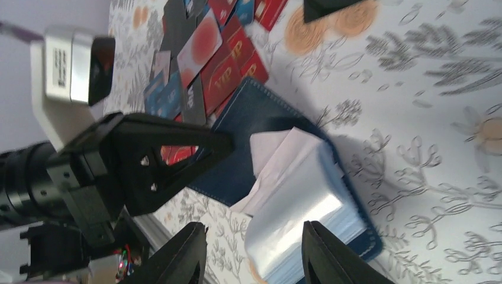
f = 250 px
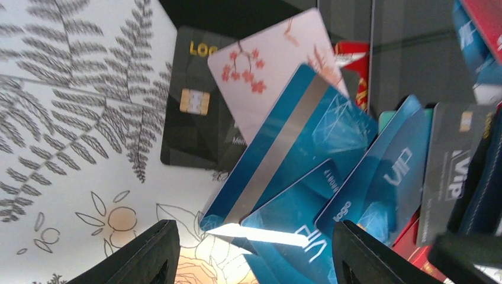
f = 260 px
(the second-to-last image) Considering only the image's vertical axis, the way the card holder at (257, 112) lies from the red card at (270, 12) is down.
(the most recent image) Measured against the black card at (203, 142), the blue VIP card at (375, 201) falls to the right in the image.
